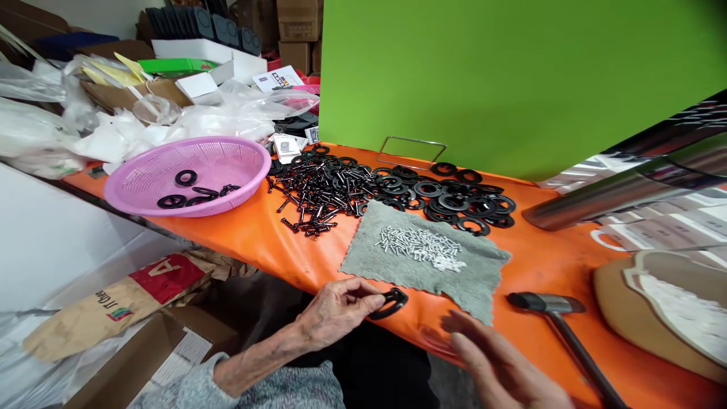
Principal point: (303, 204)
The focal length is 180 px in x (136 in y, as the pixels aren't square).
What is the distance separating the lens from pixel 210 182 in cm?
48.9

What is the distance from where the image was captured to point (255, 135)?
1.837 feet

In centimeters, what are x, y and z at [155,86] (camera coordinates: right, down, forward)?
(-41.5, -43.8, 49.7)

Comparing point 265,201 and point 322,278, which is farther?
point 265,201

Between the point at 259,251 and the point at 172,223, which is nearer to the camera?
the point at 259,251

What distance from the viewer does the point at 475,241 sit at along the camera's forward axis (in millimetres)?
320

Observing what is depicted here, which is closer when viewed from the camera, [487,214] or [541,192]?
[487,214]

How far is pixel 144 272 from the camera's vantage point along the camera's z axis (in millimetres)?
572

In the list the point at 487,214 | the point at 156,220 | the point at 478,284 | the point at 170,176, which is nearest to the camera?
the point at 478,284

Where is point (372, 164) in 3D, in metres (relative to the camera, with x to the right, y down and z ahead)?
(0.197, -0.150, 0.503)

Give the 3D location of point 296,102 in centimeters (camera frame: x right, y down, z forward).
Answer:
(-2.4, -47.7, 62.8)

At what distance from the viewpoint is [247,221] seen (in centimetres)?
38.8

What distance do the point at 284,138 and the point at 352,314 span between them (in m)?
0.560

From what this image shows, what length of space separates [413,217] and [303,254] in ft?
0.806

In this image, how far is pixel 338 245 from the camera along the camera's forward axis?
0.338 meters

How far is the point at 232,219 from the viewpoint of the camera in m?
0.397

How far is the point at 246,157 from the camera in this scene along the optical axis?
514 mm

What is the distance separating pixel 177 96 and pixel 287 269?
0.780 metres

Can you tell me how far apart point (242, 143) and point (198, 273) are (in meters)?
0.594

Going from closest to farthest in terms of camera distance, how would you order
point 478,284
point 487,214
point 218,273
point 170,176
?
point 478,284, point 487,214, point 170,176, point 218,273

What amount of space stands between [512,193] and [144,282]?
1.057m

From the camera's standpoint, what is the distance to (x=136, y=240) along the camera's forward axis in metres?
0.629

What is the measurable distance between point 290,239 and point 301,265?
0.067 m
